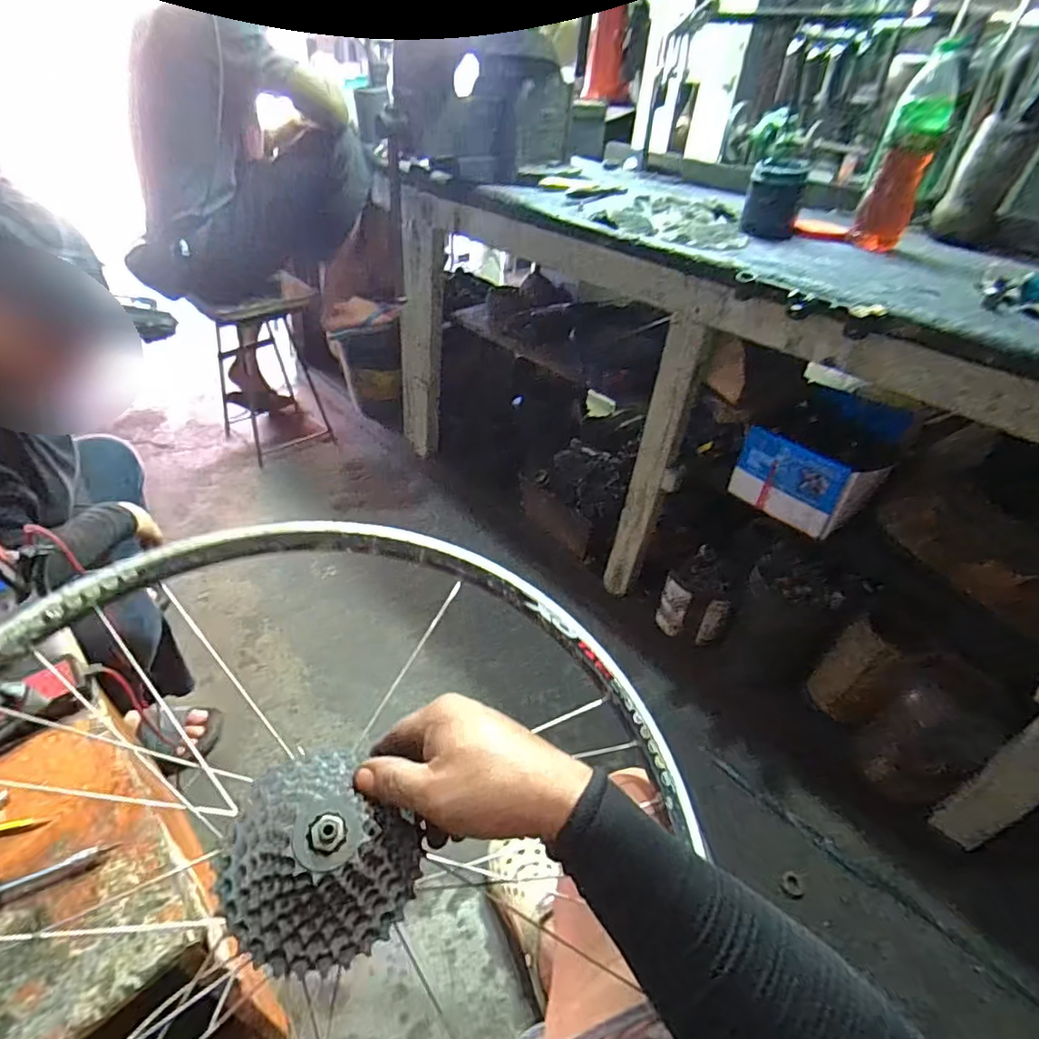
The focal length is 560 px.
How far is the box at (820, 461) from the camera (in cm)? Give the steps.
Opposite edges: (853, 392), (787, 526)
True span ~ 27.5 cm
Apparent span = sqrt((853 - 787)**2 + (526 - 392)**2) = 149 px
Depth = focal length * true span / apparent span = 560 * 27.5 / 149 = 103.4 cm
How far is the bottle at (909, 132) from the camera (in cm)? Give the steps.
Opposite edges: (958, 36), (866, 250)
True span ~ 36.2 cm
Apparent span = sqrt((958 - 866)**2 + (250 - 36)**2) = 233 px
Depth = focal length * true span / apparent span = 560 * 36.2 / 233 = 87.0 cm
